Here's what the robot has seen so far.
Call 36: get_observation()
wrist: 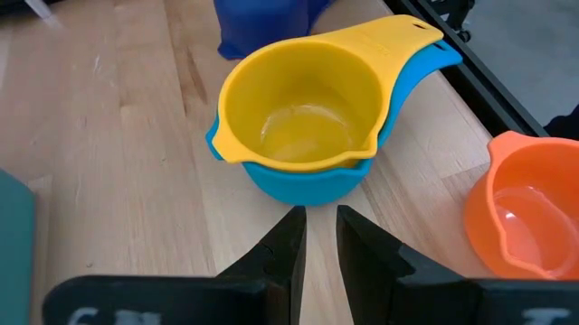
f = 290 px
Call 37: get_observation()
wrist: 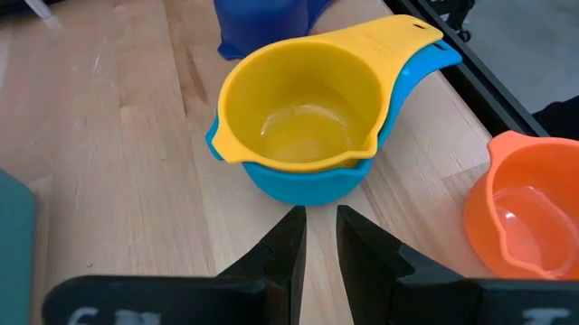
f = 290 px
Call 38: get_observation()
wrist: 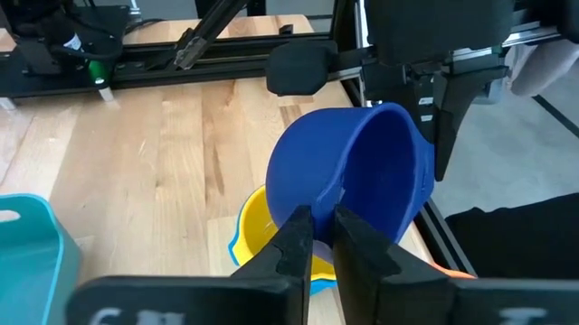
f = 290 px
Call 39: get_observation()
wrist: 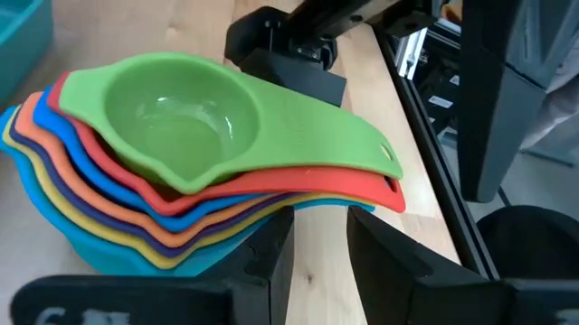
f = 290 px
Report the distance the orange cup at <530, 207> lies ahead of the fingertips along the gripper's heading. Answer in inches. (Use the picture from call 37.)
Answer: 1.7 inches
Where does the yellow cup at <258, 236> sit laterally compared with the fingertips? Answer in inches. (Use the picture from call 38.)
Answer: 1.5 inches left
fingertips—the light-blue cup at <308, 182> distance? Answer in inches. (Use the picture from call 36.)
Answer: 0.9 inches
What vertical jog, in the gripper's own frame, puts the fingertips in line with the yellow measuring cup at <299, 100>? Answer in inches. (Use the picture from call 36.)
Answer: 1.2 inches up
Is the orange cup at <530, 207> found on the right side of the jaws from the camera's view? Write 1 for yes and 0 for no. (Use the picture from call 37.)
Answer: 1
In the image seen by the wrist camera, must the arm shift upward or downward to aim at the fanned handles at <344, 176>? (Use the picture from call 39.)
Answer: up
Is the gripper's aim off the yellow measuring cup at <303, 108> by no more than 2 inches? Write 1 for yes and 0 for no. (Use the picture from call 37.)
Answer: 1
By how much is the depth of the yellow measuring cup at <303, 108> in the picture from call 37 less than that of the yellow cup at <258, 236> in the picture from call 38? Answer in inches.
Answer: 1.7 inches
